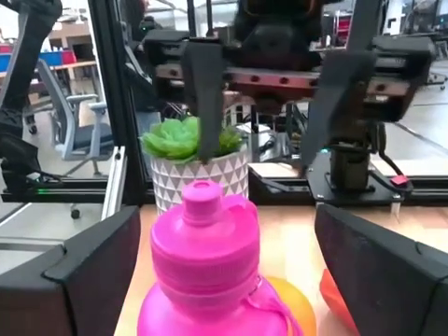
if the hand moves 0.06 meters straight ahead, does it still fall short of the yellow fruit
Yes.
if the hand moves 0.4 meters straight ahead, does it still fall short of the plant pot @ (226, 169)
No.
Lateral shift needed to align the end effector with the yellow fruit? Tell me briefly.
0.060 meters to the right, approximately.
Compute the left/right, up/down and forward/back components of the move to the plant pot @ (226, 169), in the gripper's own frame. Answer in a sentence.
Move 0.016 meters to the right, 0.076 meters down and 0.242 meters forward.
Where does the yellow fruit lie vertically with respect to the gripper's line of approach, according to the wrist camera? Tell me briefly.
Roughly 0.126 meters down.
